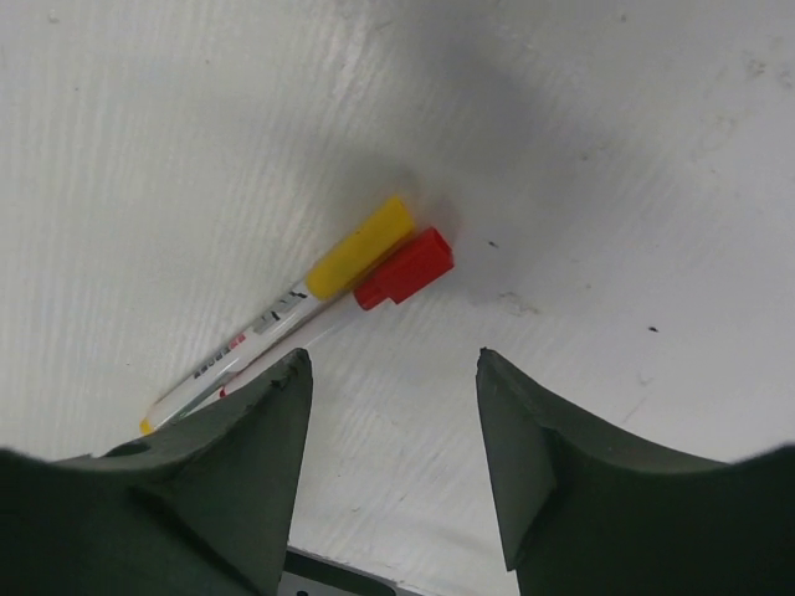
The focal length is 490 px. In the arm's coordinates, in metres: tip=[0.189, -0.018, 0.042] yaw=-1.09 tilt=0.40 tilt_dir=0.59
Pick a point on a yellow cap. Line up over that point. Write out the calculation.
Yellow cap: pixel (390, 224)
Spot straight below the gripper: (399, 317)
Error right in the image: about -0.002 m
Error up in the image: about 0.039 m
Image right, in the arm's axes = (cos(yaw), sin(yaw)) = (cos(-1.09), sin(-1.09)) = (0.462, -0.887)
Image up, in the arm's axes = (-sin(yaw), cos(yaw)) = (0.887, 0.462)
Move = error right * image right + error up * image up = -0.002 * (0.462, -0.887) + 0.039 * (0.887, 0.462) = (0.034, 0.020) m
Goal = tip + move = (0.189, -0.018) + (0.034, 0.020) = (0.223, 0.002) m
Distance to move = sqrt(0.034^2 + 0.020^2) = 0.039 m
Lined up already (within 0.02 m)? 0.039 >= 0.02, so no
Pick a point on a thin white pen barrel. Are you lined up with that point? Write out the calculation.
Thin white pen barrel: pixel (296, 304)
Spot straight below the gripper: (399, 317)
Error right in the image: about -0.035 m
Error up in the image: about 0.009 m
Image right, in the arm's axes = (cos(yaw), sin(yaw)) = (cos(-1.09), sin(-1.09)) = (0.462, -0.887)
Image up, in the arm's axes = (-sin(yaw), cos(yaw)) = (0.887, 0.462)
Move = error right * image right + error up * image up = -0.035 * (0.462, -0.887) + 0.009 * (0.887, 0.462) = (-0.008, 0.035) m
Goal = tip + move = (0.189, -0.018) + (-0.008, 0.035) = (0.181, 0.017) m
Distance to move = sqrt((-0.008)^2 + 0.035^2) = 0.036 m
Lined up (within 0.02 m)? 0.036 >= 0.02, so no
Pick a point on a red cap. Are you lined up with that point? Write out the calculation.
Red cap: pixel (424, 260)
Spot straight below the gripper: (399, 317)
Error right in the image: about 0.008 m
Error up in the image: about 0.028 m
Image right, in the arm's axes = (cos(yaw), sin(yaw)) = (cos(-1.09), sin(-1.09)) = (0.462, -0.887)
Image up, in the arm's axes = (-sin(yaw), cos(yaw)) = (0.887, 0.462)
Move = error right * image right + error up * image up = 0.008 * (0.462, -0.887) + 0.028 * (0.887, 0.462) = (0.029, 0.006) m
Goal = tip + move = (0.189, -0.018) + (0.029, 0.006) = (0.218, -0.012) m
Distance to move = sqrt(0.029^2 + 0.006^2) = 0.030 m
Lined up (within 0.02 m)? 0.030 >= 0.02, so no
